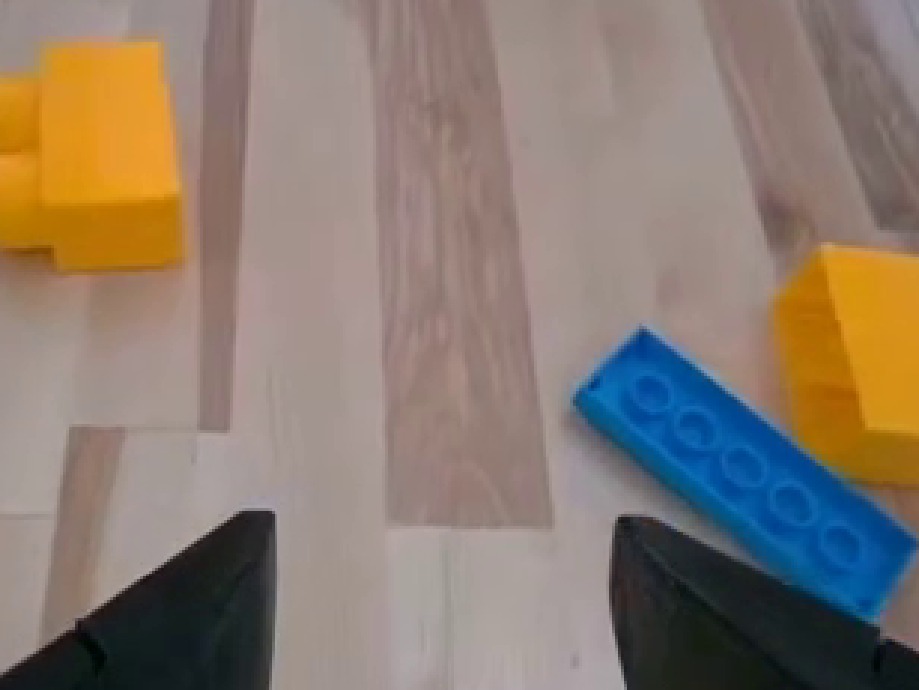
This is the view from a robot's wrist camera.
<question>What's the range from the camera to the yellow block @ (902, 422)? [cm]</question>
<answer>26.3cm</answer>
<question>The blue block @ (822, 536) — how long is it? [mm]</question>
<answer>97mm</answer>
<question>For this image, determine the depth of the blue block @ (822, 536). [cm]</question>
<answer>26.3cm</answer>
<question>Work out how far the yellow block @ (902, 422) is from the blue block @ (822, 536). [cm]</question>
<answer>3.8cm</answer>
